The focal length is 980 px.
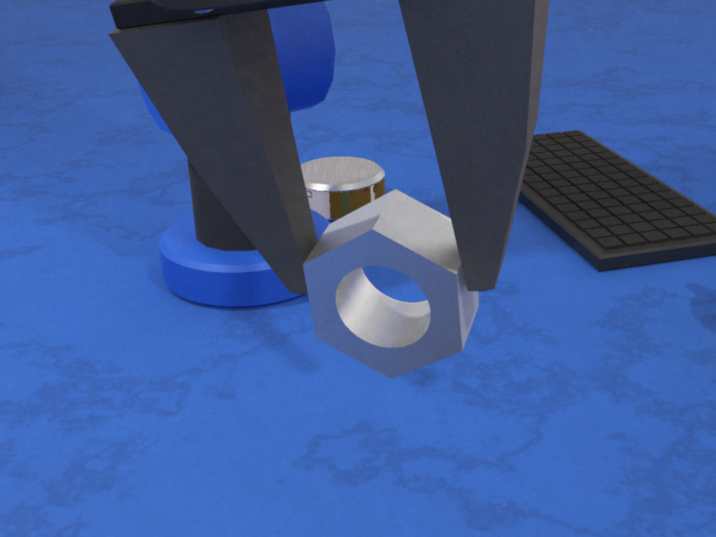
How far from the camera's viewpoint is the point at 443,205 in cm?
88.4

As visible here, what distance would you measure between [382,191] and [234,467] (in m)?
0.386

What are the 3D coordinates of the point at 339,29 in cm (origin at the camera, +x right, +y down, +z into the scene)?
(-3.0, -39.6, 161.7)

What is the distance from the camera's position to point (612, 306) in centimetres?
69.6

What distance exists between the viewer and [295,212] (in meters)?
0.241

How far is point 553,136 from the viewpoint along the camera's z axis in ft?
3.292

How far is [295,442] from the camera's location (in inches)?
21.94

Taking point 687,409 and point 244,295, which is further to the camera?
point 244,295

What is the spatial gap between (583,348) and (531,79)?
46.9cm

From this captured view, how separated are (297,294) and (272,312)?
2.5 cm

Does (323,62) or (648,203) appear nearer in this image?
(323,62)

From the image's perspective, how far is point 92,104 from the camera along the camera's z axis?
1.240m

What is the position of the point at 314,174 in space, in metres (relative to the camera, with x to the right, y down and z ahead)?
(-0.039, -0.084, 0.867)

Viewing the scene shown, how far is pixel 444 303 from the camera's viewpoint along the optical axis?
0.232 m

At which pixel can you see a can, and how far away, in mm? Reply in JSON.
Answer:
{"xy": [342, 184], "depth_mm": 841}

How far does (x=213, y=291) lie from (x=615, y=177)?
15.64 inches

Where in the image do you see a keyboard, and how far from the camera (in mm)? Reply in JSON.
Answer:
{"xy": [611, 205], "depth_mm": 826}

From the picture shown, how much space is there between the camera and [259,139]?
0.737 ft
